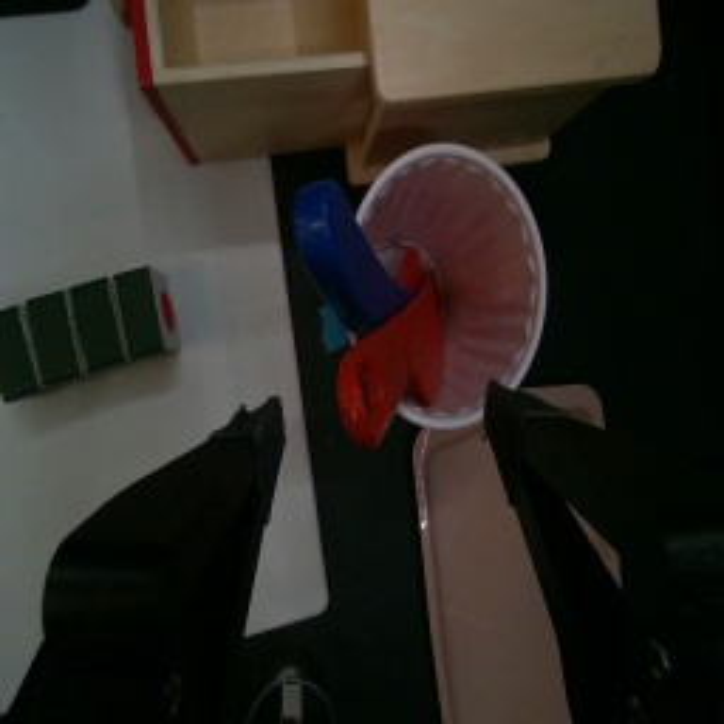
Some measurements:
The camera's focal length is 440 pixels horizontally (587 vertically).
Query: Where in the image can you see the white board?
Result: (117,171)
Query: Taking depth into account, what's the distance between pixel (145,318) and pixel (125,120)? In m, please.
Result: 0.106 m
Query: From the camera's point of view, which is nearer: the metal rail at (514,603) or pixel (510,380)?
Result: There isn't a metal rail in this view.
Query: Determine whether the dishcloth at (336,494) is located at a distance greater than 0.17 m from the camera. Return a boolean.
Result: The camera can't see the dishcloth from here.
